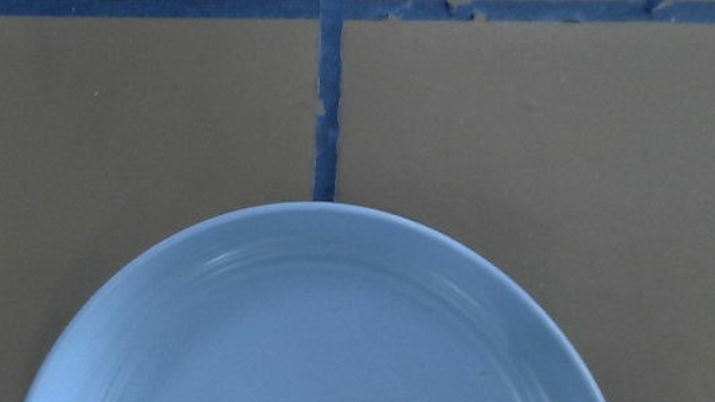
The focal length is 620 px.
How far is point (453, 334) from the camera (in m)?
0.23
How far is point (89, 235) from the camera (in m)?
0.25
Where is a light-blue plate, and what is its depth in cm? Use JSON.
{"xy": [293, 323], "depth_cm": 23.3}
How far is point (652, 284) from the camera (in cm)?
22.9
